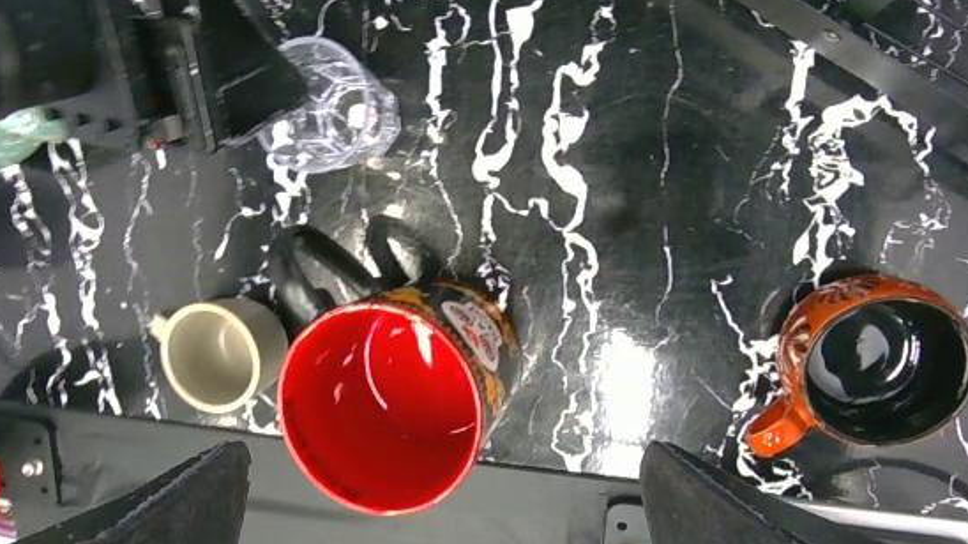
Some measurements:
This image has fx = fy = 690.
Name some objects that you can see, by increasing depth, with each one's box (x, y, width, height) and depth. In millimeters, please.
- red mug: [270, 217, 249, 299]; 404 mm
- beige cup: [150, 298, 138, 115]; 452 mm

